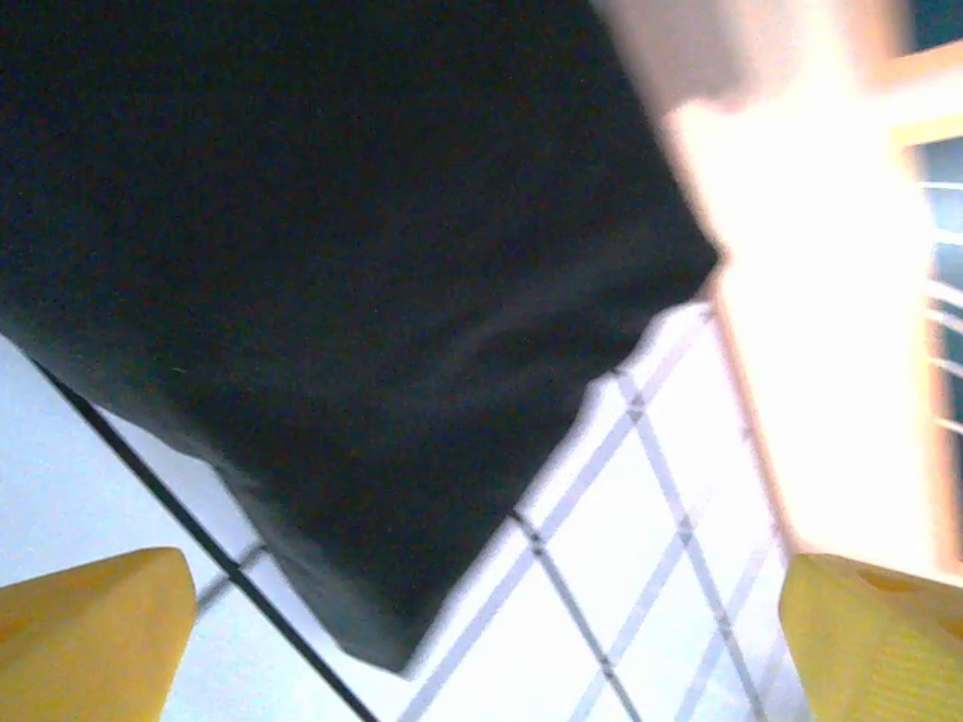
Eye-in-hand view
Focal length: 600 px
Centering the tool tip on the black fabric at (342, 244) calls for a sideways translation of thirty-nine millimetres to the left.
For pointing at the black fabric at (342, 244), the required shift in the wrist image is up.
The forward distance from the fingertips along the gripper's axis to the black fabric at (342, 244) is ninety-one millimetres.
